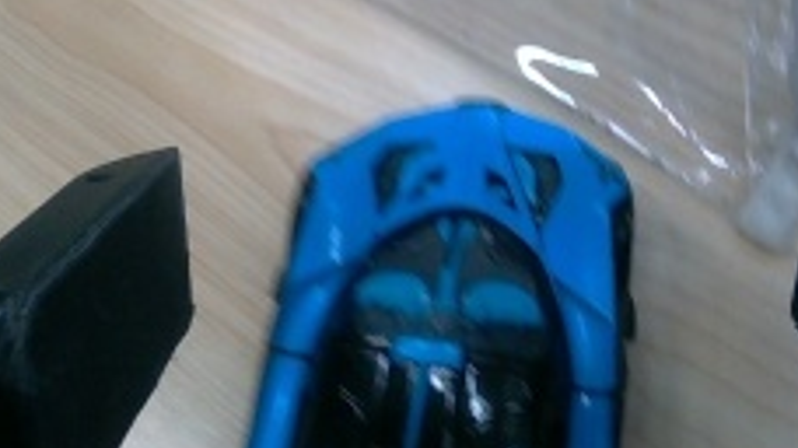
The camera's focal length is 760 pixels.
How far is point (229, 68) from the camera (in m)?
0.205
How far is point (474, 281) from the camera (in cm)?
14.1
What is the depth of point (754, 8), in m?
0.190
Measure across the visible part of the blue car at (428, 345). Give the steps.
True span ≈ 6.3 cm
Edge pixels: (273, 332), (625, 363)
Span in pixels = √((625 - 273)² + (363 - 332)²) = 353 px
